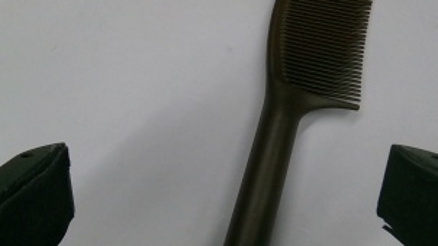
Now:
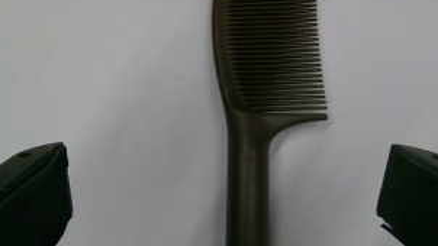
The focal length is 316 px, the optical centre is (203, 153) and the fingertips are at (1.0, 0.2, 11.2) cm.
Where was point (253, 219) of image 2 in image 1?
[270, 179]
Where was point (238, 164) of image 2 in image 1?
[268, 126]
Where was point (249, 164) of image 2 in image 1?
[281, 125]
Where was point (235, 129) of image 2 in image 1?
[273, 96]
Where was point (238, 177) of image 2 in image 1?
[266, 136]
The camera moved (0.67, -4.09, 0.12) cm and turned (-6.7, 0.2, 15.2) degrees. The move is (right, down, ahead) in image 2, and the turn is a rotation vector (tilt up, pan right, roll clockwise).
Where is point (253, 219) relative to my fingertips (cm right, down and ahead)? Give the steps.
Same point in image 1: (270, 179)
Lens distortion: small
With the camera's turn undone = (270, 179) rotated by (6.7, -0.2, -15.2) degrees = (268, 124)
Shift in y = 124 - 219 = -95 px
Pixels from centre = 124 - 153 = -29 px
Depth = (focal length * move down - pixels from centre * move ahead) / shift = (316 * (-4.09) - (-29) * 0.12) / (-95) = (-1292.44 - (-3.48)) / (-95) = -1288.96 / (-95) = 13.6 cm
Right of the camera = (x - centre x) * depth / focal length = (253 - 203) * 13.6 / 316 = 2.2 cm
Down from the camera = (y - centre y) * depth / focal length = (219 - 153) * 13.6 / 316 = 2.8 cm
From the fingertips = (right, down, depth) - fingertips = (2.2, 2.8, 13.6) - (1.0, 0.2, 11.2) = (1.2, 2.6, 2.4) cm
Is that point where the fingertips would close? no
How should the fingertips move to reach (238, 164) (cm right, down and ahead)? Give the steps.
Same point in image 1: (268, 126)
Lens distortion: small
With the camera's turn undone = (268, 126) rotated by (6.7, -0.2, -15.2) degrees = (254, 72)
Shift in y = 72 - 164 = -92 px
Pixels from centre = 72 - 153 = -81 px
Depth = (focal length * move down - pixels from centre * move ahead) / shift = (316 * (-4.09) - (-81) * 0.12) / (-92) = (-1292.44 - (-9.72)) / (-92) = -1282.72 / (-92) = 13.9 cm
Right of the camera = (x - centre x) * depth / focal length = (238 - 203) * 13.9 / 316 = 1.5 cm
Down from the camera = (y - centre y) * depth / focal length = (164 - 153) * 13.9 / 316 = 0.5 cm
From the fingertips = (right, down, depth) - fingertips = (1.5, 0.5, 13.9) - (1.0, 0.2, 11.2) = (0.5, 0.3, 2.7) cm
Is that point where the fingertips would close? no
